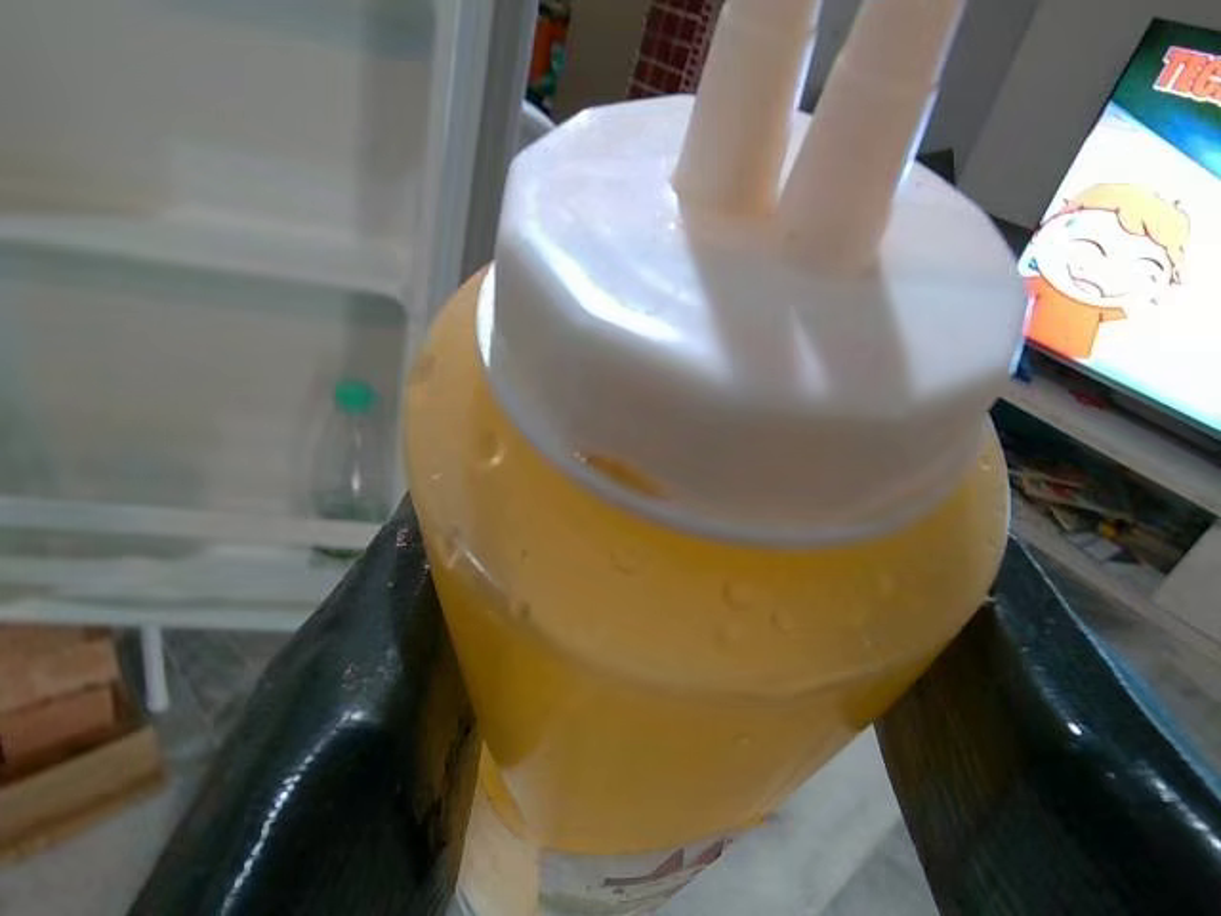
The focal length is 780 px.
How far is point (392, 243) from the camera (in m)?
0.572
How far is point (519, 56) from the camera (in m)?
0.527
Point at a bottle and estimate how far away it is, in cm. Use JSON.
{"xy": [798, 457], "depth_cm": 5.5}
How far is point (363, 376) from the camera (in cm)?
62.9
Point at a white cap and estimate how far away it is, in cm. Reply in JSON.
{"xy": [683, 418], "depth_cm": 5.5}
